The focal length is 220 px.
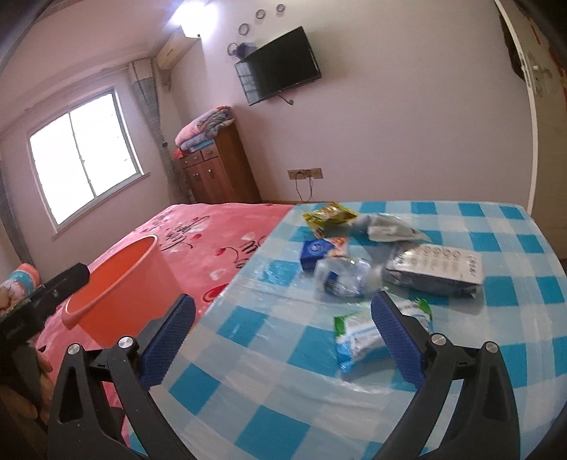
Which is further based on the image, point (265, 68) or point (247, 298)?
point (265, 68)

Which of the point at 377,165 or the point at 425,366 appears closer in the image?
the point at 425,366

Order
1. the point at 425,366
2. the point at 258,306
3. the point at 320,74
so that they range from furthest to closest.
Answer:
1. the point at 320,74
2. the point at 258,306
3. the point at 425,366

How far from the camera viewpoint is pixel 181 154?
7.323 ft

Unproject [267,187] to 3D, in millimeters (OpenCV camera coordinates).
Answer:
(-190, -483, 2200)

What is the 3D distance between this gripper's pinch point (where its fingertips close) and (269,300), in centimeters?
18.5

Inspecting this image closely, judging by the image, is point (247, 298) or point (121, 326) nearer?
point (121, 326)

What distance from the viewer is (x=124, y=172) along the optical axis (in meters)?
2.18

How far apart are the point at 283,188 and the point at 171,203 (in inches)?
63.85

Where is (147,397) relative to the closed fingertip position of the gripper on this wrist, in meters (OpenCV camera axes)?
(-0.041, 0.011, -0.089)

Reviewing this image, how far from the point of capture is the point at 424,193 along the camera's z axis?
1257mm

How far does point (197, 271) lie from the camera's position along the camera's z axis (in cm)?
66.1

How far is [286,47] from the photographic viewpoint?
43.33 inches

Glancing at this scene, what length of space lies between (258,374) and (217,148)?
79.07 inches

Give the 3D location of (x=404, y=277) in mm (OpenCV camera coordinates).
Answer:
(147, 54, 238)

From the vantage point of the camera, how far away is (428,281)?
0.22m

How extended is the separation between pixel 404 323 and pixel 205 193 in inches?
102.93

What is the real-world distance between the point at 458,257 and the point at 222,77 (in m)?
2.30

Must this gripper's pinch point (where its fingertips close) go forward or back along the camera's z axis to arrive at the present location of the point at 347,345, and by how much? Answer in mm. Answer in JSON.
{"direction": "forward", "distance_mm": 64}

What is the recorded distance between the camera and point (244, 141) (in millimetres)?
2020

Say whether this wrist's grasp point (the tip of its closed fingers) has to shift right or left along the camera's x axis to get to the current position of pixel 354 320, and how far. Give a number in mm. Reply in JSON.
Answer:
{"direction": "right", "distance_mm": 74}

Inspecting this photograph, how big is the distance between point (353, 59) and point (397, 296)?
1.44m

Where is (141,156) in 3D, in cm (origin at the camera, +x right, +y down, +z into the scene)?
(-184.0, -99.9, 222.8)

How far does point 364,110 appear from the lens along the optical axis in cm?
119.9

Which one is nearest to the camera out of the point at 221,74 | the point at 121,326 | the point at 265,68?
the point at 121,326

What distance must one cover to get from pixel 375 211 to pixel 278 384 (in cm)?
37.6

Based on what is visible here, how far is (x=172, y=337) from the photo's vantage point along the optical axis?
0.08 meters
